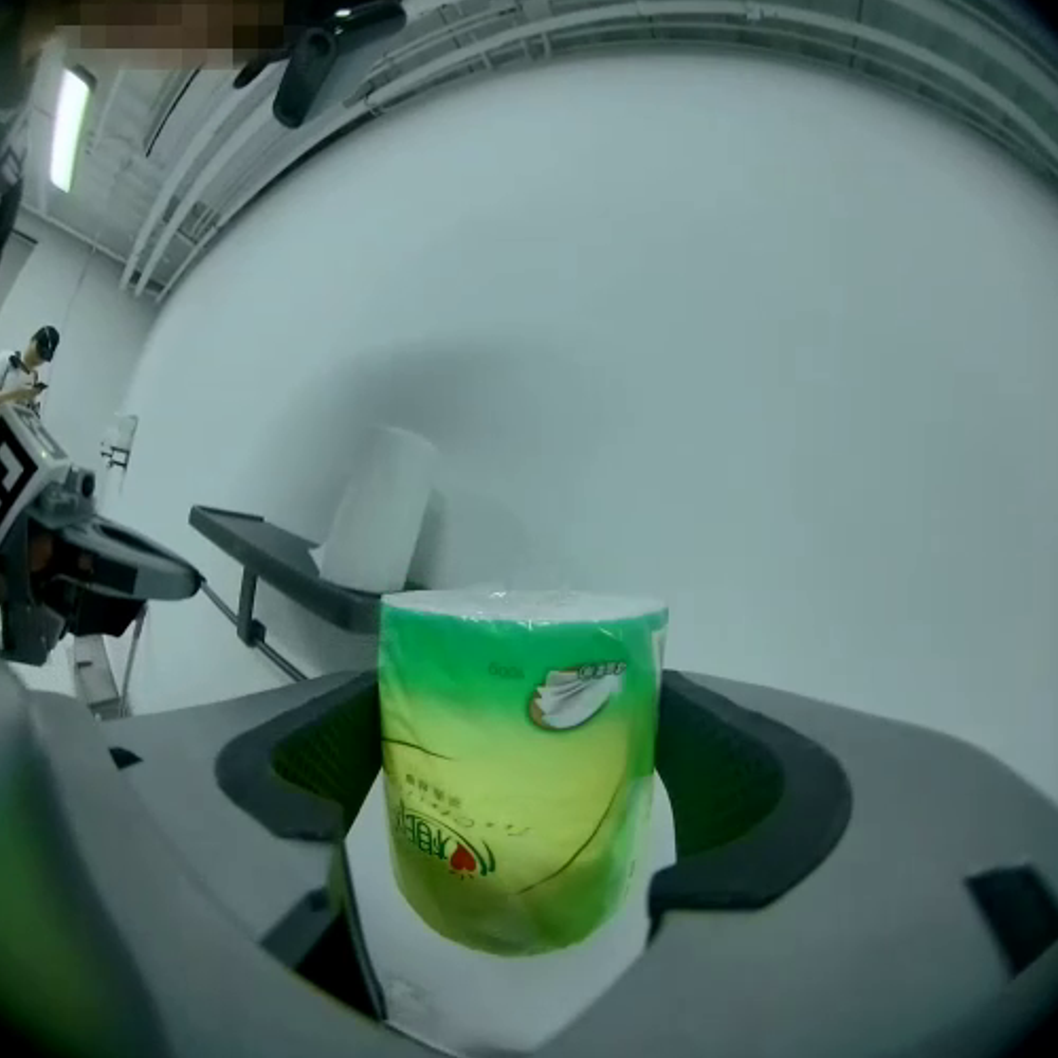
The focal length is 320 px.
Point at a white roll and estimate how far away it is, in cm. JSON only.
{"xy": [367, 551], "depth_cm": 18.0}
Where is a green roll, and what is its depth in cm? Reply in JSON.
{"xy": [517, 705], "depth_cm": 5.6}
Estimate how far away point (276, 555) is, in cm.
18.3
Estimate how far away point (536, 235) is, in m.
0.269
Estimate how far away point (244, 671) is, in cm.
32.3
